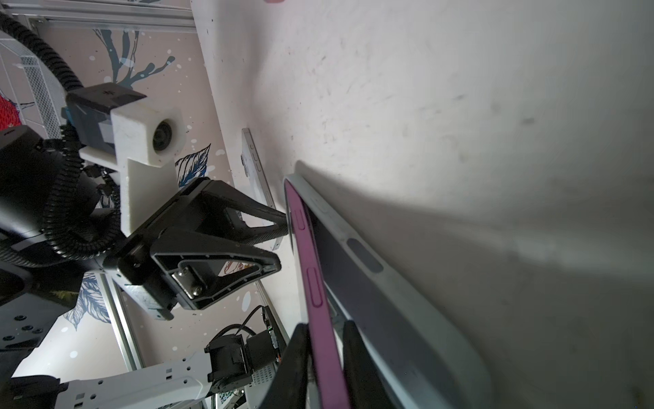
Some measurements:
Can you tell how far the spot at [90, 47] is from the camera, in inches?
About 22.7 in
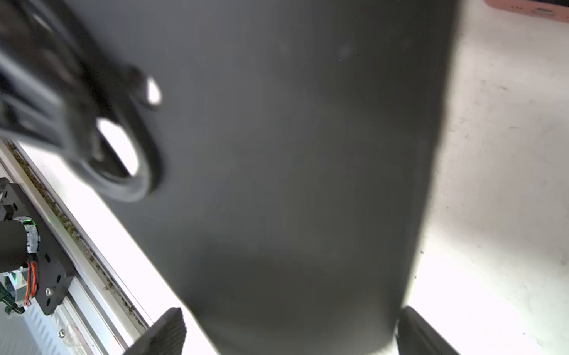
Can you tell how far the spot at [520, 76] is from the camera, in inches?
About 6.1 in
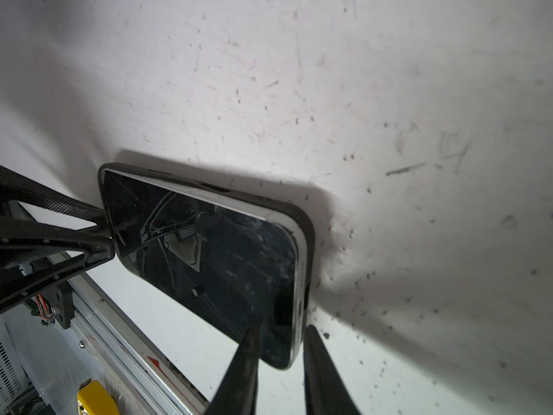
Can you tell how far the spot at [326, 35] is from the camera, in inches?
About 2.9 in
